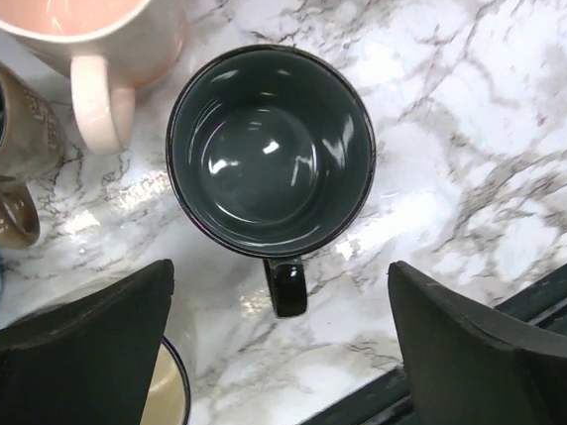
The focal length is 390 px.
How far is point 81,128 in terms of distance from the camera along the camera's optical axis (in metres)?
0.163

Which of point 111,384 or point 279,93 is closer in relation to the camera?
point 111,384

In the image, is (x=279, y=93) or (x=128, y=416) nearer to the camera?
(x=128, y=416)

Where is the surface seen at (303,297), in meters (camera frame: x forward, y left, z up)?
(0.181, -0.010, -0.040)

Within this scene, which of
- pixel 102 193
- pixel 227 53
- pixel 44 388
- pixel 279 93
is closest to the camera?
pixel 44 388

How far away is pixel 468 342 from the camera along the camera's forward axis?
80 millimetres

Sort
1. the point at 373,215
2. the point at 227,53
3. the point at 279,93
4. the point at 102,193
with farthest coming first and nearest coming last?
the point at 373,215, the point at 102,193, the point at 279,93, the point at 227,53

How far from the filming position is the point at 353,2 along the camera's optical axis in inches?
10.07

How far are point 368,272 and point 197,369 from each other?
0.425ft

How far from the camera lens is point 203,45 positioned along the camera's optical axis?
243mm

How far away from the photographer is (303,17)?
0.825 feet

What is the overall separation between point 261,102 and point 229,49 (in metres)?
0.075

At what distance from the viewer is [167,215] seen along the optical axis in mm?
244

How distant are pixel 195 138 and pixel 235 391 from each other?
0.561ft

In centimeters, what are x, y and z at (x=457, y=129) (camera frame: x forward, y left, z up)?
(26.9, -12.2, 5.9)

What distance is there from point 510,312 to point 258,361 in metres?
0.190

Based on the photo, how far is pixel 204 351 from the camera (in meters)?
0.250

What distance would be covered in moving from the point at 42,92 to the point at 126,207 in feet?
0.267

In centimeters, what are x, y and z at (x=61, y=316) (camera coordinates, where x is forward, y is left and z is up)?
(9.2, 5.3, -2.5)

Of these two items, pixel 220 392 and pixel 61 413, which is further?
pixel 220 392

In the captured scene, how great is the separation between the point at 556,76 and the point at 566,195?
0.290ft

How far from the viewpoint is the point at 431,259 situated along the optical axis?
10.63 inches

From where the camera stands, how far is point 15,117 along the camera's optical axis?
0.510 ft
